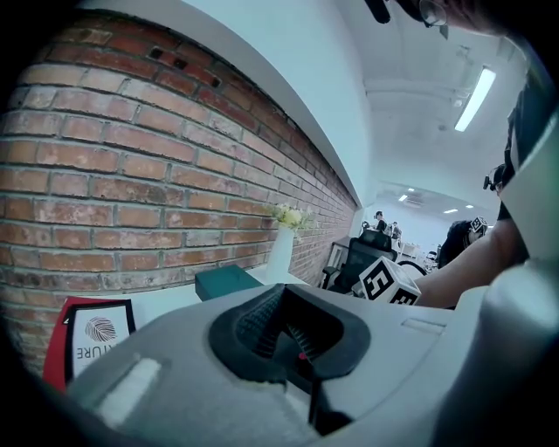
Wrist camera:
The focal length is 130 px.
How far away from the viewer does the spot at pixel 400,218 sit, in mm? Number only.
3570

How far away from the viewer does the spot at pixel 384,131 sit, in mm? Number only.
2029

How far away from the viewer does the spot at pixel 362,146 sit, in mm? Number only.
1293

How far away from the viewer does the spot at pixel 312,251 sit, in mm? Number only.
1152

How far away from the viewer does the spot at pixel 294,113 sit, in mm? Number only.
436

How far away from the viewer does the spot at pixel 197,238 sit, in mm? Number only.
364

